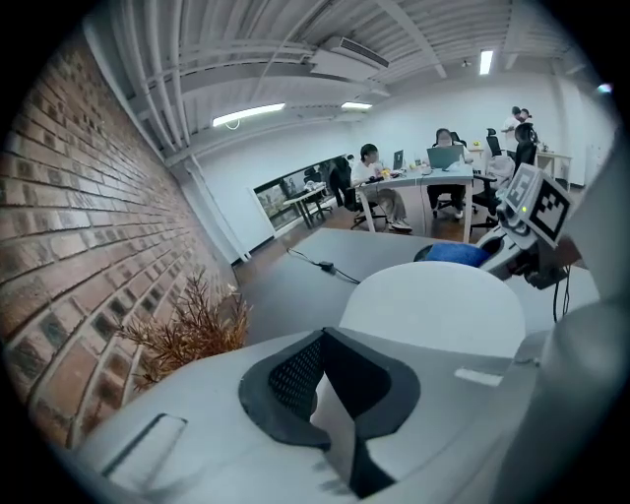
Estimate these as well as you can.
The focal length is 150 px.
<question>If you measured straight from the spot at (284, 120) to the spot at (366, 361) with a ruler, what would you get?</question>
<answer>Roughly 4.01 m.</answer>
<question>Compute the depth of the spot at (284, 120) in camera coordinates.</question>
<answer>Roughly 2.60 m.</answer>
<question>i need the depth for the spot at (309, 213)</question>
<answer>Roughly 3.58 m.</answer>
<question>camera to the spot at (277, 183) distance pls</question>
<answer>Roughly 3.52 m.</answer>
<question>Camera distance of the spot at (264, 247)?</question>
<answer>Roughly 3.51 m.</answer>
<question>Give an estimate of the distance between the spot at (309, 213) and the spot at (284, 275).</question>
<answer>Roughly 3.16 m.</answer>
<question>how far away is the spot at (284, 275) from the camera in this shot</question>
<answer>Roughly 0.61 m.</answer>
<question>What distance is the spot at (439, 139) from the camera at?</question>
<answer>Roughly 1.18 m.</answer>
